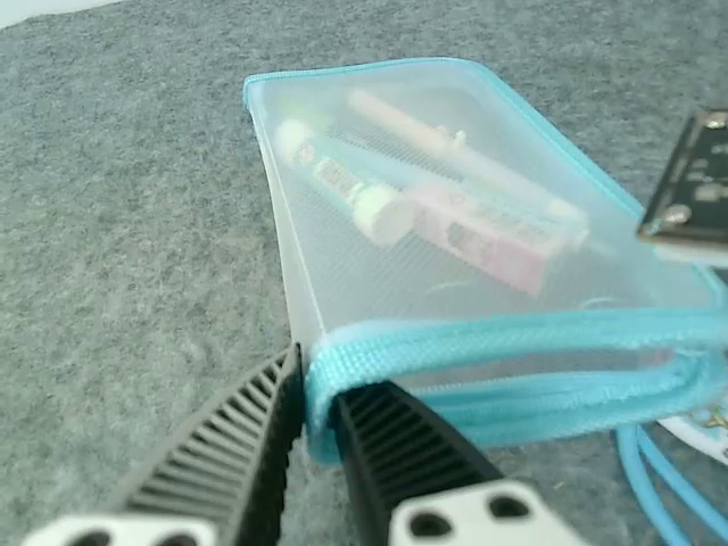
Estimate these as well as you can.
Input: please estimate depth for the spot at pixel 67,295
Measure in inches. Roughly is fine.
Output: around 9 inches
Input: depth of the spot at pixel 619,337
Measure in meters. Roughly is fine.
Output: around 0.12 meters
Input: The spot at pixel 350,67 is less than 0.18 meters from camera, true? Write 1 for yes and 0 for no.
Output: 0
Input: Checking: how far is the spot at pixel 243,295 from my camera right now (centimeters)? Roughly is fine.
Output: around 22 centimeters
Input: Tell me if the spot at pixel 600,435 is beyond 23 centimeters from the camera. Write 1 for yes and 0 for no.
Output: 0
